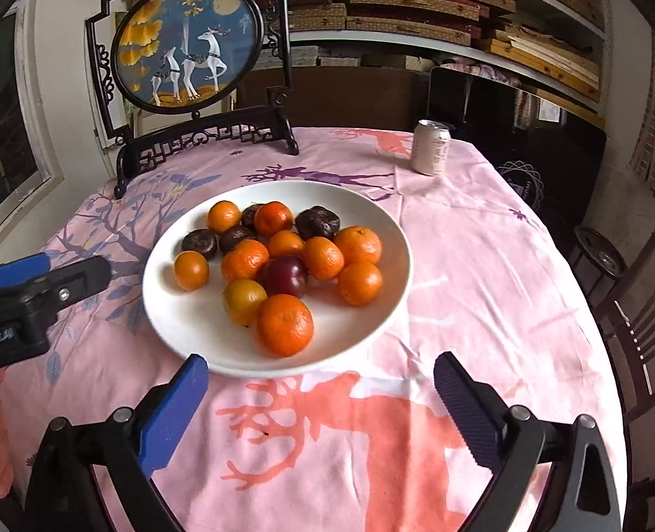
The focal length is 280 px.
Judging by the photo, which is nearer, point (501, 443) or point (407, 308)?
point (501, 443)

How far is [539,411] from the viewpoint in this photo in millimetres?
151

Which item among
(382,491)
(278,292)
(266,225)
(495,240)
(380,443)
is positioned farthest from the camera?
(495,240)

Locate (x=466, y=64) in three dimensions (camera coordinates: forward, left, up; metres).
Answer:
(0.870, -0.619, 0.907)

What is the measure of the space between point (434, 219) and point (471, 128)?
35.33 inches

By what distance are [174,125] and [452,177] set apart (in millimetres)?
546

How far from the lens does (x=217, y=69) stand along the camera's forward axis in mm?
406

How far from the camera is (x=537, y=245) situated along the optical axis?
0.965ft

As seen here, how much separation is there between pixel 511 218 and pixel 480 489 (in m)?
0.351

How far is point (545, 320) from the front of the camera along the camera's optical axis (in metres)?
0.213

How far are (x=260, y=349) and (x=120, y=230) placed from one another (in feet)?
1.079

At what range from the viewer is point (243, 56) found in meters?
0.408

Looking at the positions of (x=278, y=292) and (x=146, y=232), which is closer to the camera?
(x=278, y=292)

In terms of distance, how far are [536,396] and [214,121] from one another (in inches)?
25.47

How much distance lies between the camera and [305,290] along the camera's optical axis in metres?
0.226

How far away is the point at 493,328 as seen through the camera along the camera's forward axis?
0.706 ft

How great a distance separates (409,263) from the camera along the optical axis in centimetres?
23.3

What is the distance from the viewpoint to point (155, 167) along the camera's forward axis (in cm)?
49.1

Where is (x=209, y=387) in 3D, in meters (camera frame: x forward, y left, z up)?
(0.183, 0.090, -0.093)

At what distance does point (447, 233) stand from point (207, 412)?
12.28 inches

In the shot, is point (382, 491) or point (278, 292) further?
point (278, 292)

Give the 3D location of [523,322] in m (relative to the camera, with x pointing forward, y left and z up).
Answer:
(0.216, -0.191, -0.052)

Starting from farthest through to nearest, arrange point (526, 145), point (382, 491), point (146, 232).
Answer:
1. point (526, 145)
2. point (146, 232)
3. point (382, 491)
